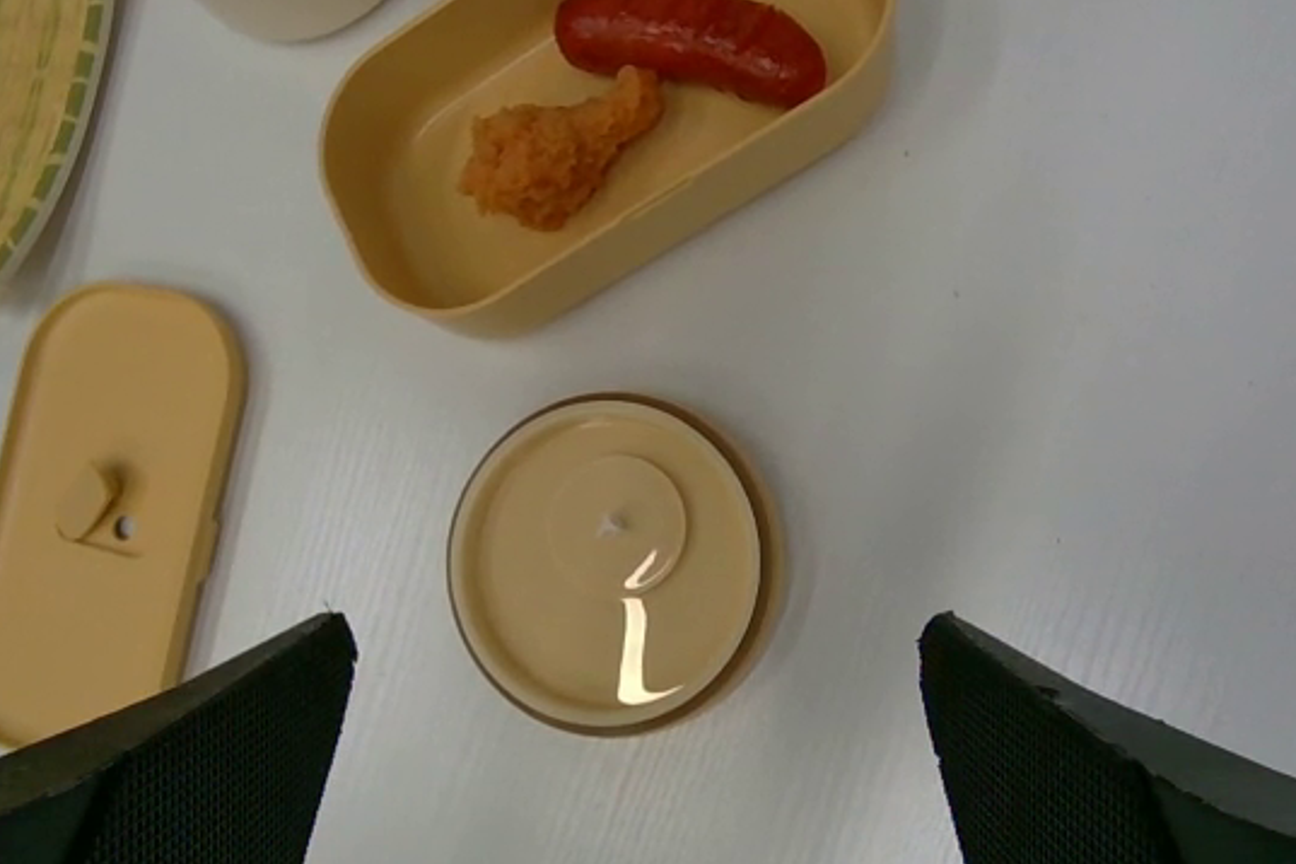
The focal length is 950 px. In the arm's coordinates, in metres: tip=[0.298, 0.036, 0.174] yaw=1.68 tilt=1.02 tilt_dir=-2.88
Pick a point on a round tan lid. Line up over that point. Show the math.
Round tan lid: pixel (614, 534)
Where the gripper would land: (753, 631)
Error right in the picture ≈ -0.045 m
Error up in the picture ≈ 0.031 m
Picture right, in the arm's axes = (cos(yaw), sin(yaw)) = (cos(1.68), sin(1.68)) = (-0.109, 0.994)
Picture up, in the arm's axes = (-sin(yaw), cos(yaw)) = (-0.994, -0.109)
Move = error right * picture right + error up * picture up = -0.045 * (-0.109, 0.994) + 0.031 * (-0.994, -0.109) = (-0.026, -0.048) m
Target = tip + move = (0.298, 0.036) + (-0.026, -0.048) = (0.272, -0.012) m
Distance to move = sqrt((-0.026)^2 + (-0.048)^2) = 0.055 m
Lined up before the move (within 0.02 m)? 0.055 >= 0.02, so no
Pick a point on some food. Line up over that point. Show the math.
Food: pixel (539, 165)
Where the gripper would land: (753, 631)
Error right in the picture ≈ -0.062 m
Error up in the picture ≈ 0.146 m
Picture right, in the arm's axes = (cos(yaw), sin(yaw)) = (cos(1.68), sin(1.68)) = (-0.109, 0.994)
Picture up, in the arm's axes = (-sin(yaw), cos(yaw)) = (-0.994, -0.109)
Move = error right * picture right + error up * picture up = -0.062 * (-0.109, 0.994) + 0.146 * (-0.994, -0.109) = (-0.138, -0.078) m
Target = tip + move = (0.298, 0.036) + (-0.138, -0.078) = (0.160, -0.042) m
Distance to move = sqrt((-0.138)^2 + (-0.078)^2) = 0.159 m
Lined up before the move (within 0.02 m)? 0.159 >= 0.02, so no
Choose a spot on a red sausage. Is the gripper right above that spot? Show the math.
Red sausage: pixel (684, 32)
Where the gripper would land: (753, 631)
Error right in the picture ≈ -0.017 m
Error up in the picture ≈ 0.187 m
Picture right, in the arm's axes = (cos(yaw), sin(yaw)) = (cos(1.68), sin(1.68)) = (-0.109, 0.994)
Picture up, in the arm's axes = (-sin(yaw), cos(yaw)) = (-0.994, -0.109)
Move = error right * picture right + error up * picture up = -0.017 * (-0.109, 0.994) + 0.187 * (-0.994, -0.109) = (-0.184, -0.037) m
Target = tip + move = (0.298, 0.036) + (-0.184, -0.037) = (0.114, -0.001) m
Distance to move = sqrt((-0.184)^2 + (-0.037)^2) = 0.188 m
Lined up (within 0.02 m)? 0.188 >= 0.02, so no
